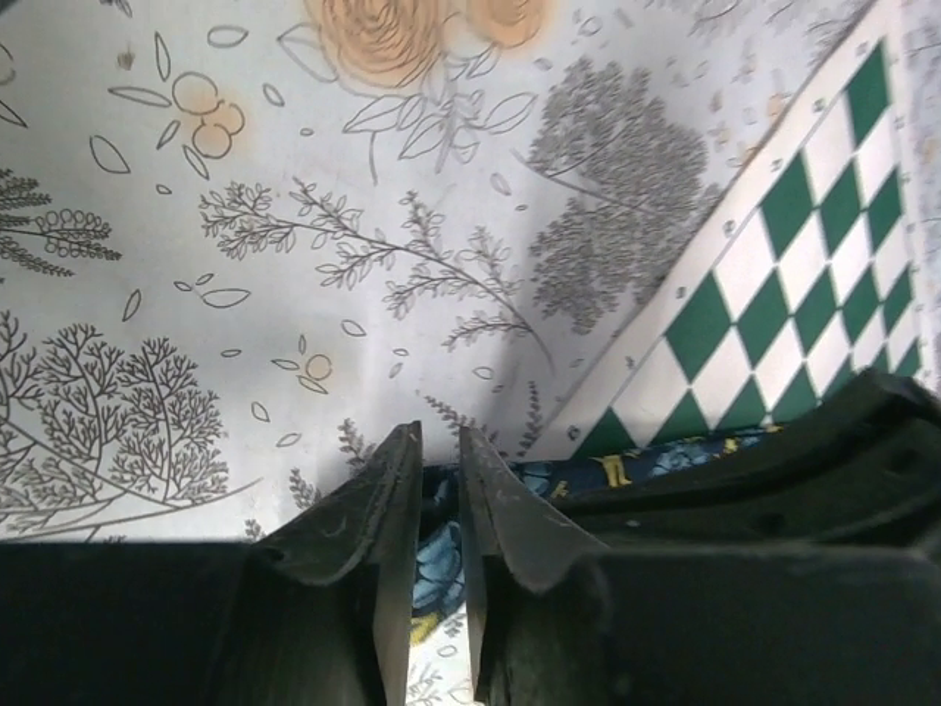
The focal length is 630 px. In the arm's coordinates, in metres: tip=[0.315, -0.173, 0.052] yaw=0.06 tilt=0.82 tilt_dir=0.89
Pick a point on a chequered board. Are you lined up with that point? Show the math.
Chequered board: at (791, 287)
Going straight down, the gripper lands at: (354, 391)
Offset right in the image ≈ 0.238 m
Offset up in the image ≈ 0.005 m
Image right, in the arm's axes = (cos(yaw), sin(yaw)) = (cos(0.06), sin(0.06)) = (0.998, 0.060)
Image up, in the arm's axes = (-sin(yaw), cos(yaw)) = (-0.060, 0.998)
Move = offset right × image right + offset up × image up = 0.238 × (0.998, 0.060) + 0.005 × (-0.060, 0.998) = (0.237, 0.019) m
Goal = tip + move = (0.315, -0.173) + (0.237, 0.019) = (0.552, -0.154) m
Length of the move = √(0.237² + 0.019²) = 0.238 m
Lined up (within 0.02 m)? 0.238 ≥ 0.02, so no
